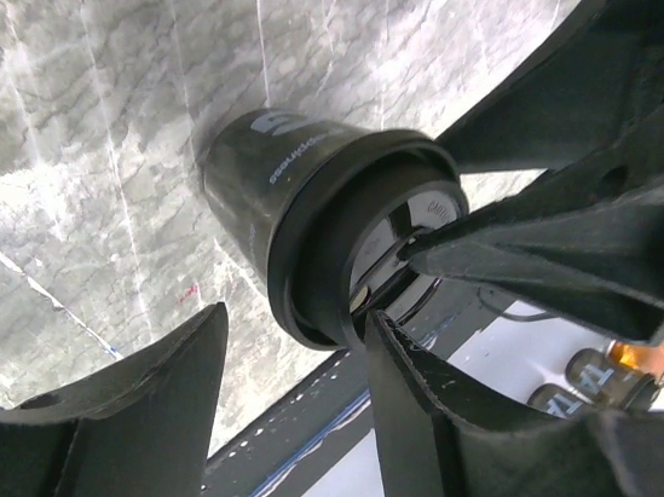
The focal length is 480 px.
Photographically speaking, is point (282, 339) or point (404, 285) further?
point (282, 339)

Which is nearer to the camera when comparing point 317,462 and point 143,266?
point 143,266

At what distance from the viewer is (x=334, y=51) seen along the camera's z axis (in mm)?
243

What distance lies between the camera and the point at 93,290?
0.221 metres

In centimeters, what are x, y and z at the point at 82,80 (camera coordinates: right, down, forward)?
(-9.7, -6.6, 18.1)

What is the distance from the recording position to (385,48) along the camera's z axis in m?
0.261

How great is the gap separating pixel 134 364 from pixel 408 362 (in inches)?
2.22

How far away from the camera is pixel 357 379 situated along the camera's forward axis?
38.9 centimetres

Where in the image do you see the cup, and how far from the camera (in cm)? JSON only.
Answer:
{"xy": [292, 198], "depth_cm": 15.6}

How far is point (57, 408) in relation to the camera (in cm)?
6.9

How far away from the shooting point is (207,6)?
197mm

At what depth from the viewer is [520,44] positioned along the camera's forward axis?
1.070ft

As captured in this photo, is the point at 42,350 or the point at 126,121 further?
the point at 42,350

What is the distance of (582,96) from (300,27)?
0.129 meters

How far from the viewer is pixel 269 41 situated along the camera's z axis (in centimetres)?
22.0

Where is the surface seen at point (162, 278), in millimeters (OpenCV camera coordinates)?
(-88, 16, 241)

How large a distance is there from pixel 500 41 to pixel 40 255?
29.5cm

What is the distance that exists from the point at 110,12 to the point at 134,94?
0.102 ft
